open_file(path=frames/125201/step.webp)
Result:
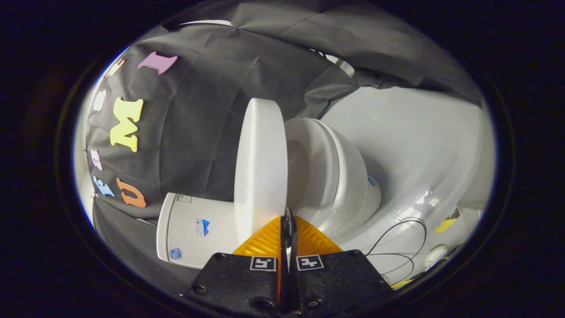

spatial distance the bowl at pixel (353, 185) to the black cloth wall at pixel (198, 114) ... 38in
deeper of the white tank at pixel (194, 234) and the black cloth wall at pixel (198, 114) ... The black cloth wall
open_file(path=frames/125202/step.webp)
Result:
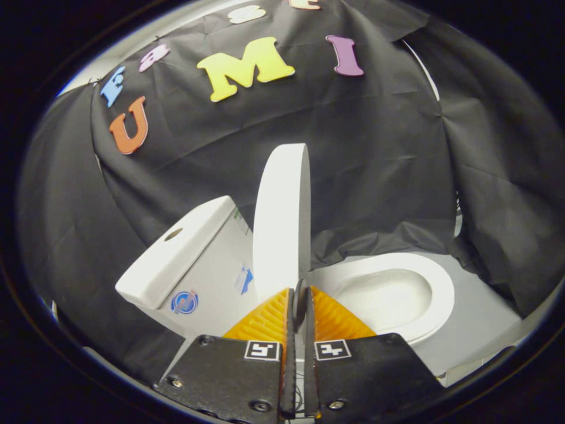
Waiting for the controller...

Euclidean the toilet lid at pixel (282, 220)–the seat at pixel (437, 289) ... 18in
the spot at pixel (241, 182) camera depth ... 38in
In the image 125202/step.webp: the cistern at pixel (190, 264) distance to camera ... 11in
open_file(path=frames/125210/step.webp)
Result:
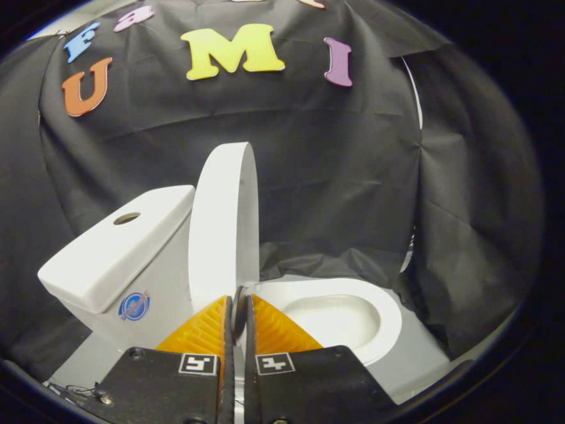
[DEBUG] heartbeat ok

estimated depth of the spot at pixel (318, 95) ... 32in
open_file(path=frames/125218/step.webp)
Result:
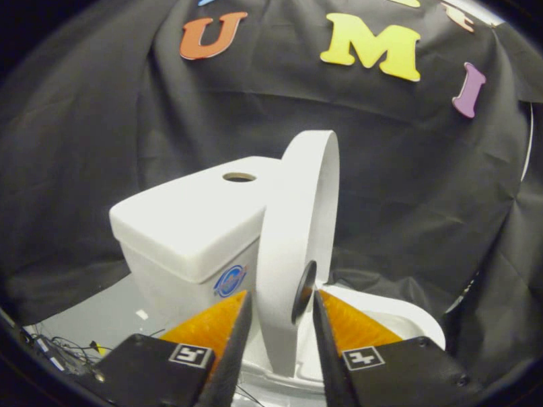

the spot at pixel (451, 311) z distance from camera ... 32in
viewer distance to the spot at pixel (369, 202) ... 37in
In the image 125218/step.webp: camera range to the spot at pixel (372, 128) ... 31in
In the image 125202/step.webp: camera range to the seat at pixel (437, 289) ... 12in
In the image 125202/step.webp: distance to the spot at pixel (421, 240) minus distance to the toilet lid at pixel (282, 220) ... 32in
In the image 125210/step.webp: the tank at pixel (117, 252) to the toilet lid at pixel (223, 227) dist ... 6in
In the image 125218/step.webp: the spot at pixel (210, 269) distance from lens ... 7in
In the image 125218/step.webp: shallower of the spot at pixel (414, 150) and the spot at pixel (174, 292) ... The spot at pixel (174, 292)
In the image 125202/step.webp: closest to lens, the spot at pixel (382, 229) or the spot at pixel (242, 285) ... The spot at pixel (242, 285)
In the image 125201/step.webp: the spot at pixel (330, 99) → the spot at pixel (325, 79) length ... 7in
